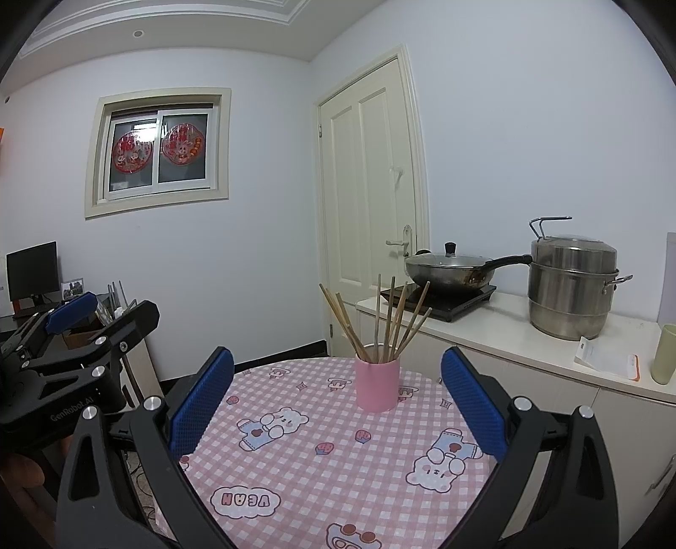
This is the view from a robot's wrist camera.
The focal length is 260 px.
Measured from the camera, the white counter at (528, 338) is forty-nine centimetres away.
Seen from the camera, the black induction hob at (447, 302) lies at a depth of seventy centimetres.
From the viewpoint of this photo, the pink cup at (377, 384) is forty-one centimetres away.
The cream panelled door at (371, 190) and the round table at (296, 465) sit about one hundred forty centimetres from each other.
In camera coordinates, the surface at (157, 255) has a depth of one hundred thirty-seven centimetres.
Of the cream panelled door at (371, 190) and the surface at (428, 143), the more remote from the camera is the cream panelled door at (371, 190).
